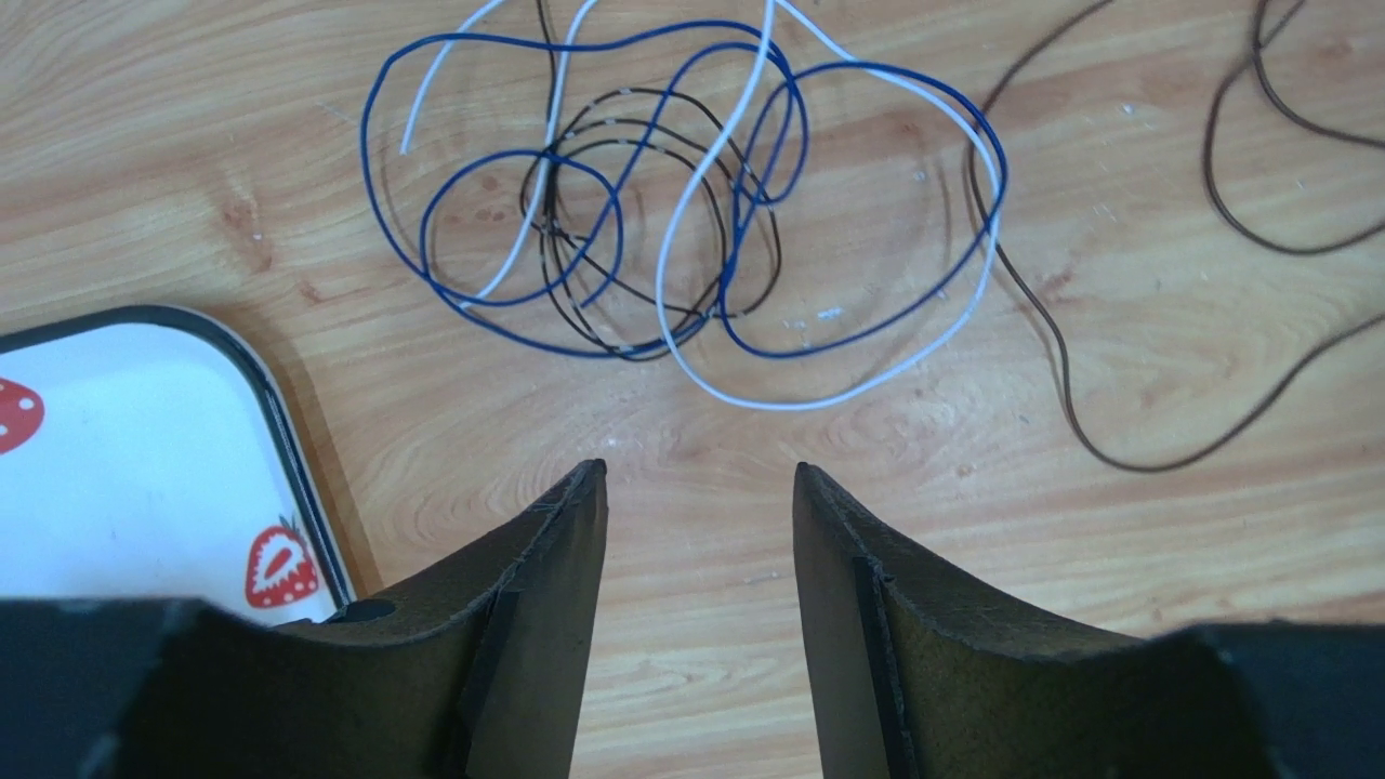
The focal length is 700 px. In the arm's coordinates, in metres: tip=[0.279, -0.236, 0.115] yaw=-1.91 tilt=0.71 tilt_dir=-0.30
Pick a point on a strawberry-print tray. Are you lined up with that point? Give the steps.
Strawberry-print tray: pixel (130, 438)
Spot straight below the gripper: (713, 400)
Error right in the picture ≈ -0.221 m
Error up in the picture ≈ -0.017 m
Picture right, in the arm's axes = (cos(yaw), sin(yaw)) = (cos(-1.91), sin(-1.91)) = (-0.333, -0.943)
Picture up, in the arm's axes = (-sin(yaw), cos(yaw)) = (0.943, -0.333)
Move = error right × picture right + error up × picture up = -0.221 × (-0.333, -0.943) + (-0.017) × (0.943, -0.333) = (0.058, 0.214) m
New position = tip + move = (0.279, -0.236) + (0.058, 0.214) = (0.337, -0.022) m
Distance to move = √(0.058² + 0.214²) = 0.222 m
Lined up (within 0.02 m)? 0.222 ≥ 0.02, so no
